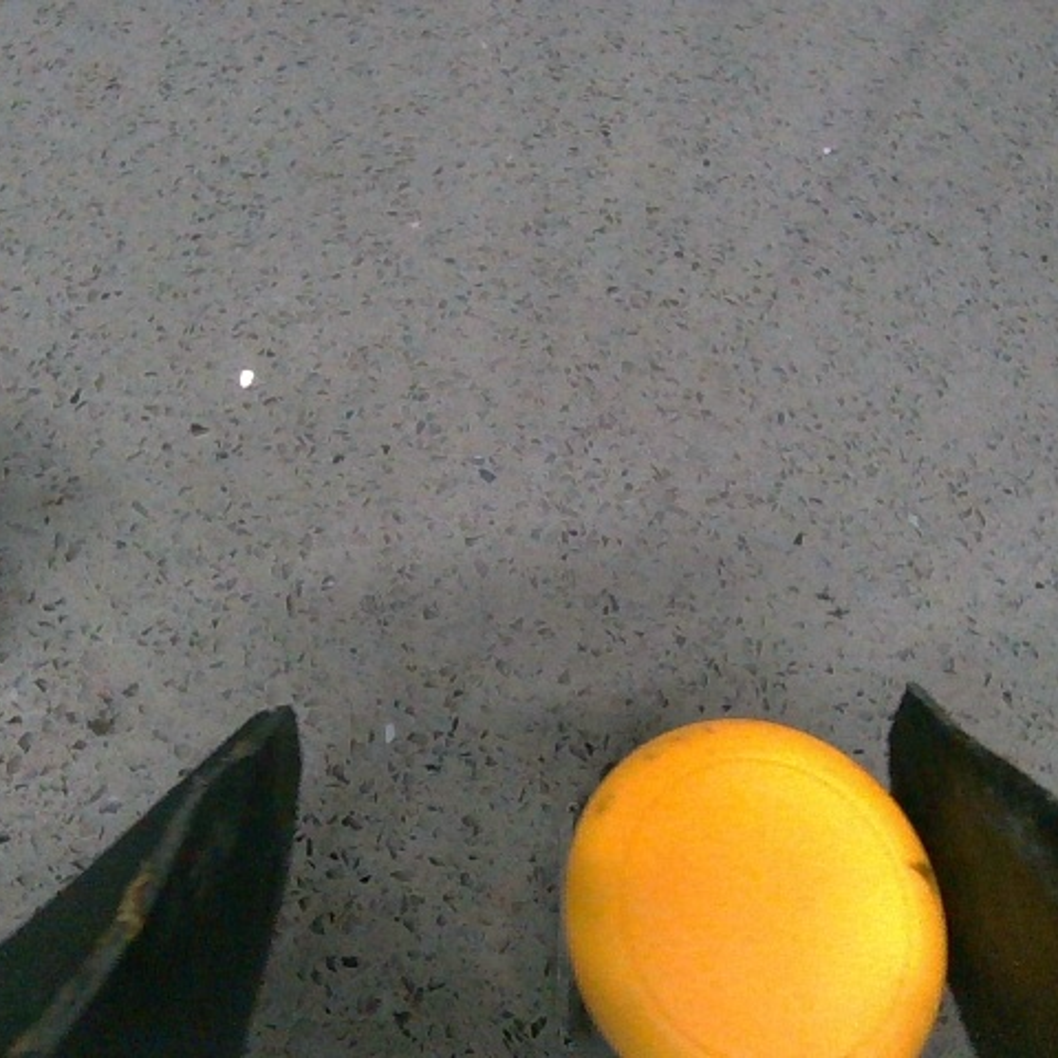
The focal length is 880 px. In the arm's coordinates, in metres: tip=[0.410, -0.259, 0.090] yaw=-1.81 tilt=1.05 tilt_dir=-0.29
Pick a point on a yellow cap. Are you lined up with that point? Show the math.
Yellow cap: pixel (757, 893)
Going straight down, the gripper lands at: (502, 843)
Offset right in the picture ≈ 0.013 m
Offset up in the picture ≈ -0.020 m
Picture right, in the arm's axes = (cos(yaw), sin(yaw)) = (cos(-1.81), sin(-1.81)) = (-0.237, -0.972)
Picture up, in the arm's axes = (-sin(yaw), cos(yaw)) = (0.972, -0.237)
Move = offset right × picture right + offset up × picture up = 0.013 × (-0.237, -0.972) + (-0.020) × (0.972, -0.237) = (-0.023, -0.008) m
Target = tip + move = (0.410, -0.259) + (-0.023, -0.008) = (0.387, -0.267) m
Length of the move = √((-0.023)² + (-0.008)²) = 0.024 m
Lined up (within 0.02 m)? 0.024 ≥ 0.02, so no
